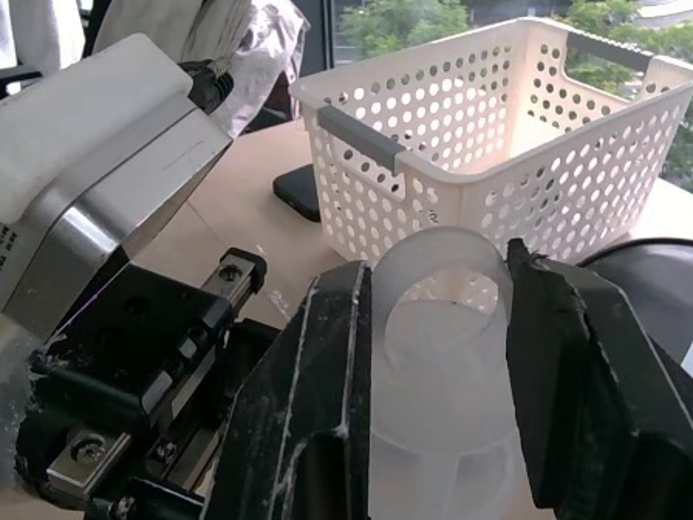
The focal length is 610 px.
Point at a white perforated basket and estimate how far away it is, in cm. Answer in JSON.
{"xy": [467, 130], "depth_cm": 49.4}
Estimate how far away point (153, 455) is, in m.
0.136
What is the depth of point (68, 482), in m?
0.122
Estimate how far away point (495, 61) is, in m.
0.481
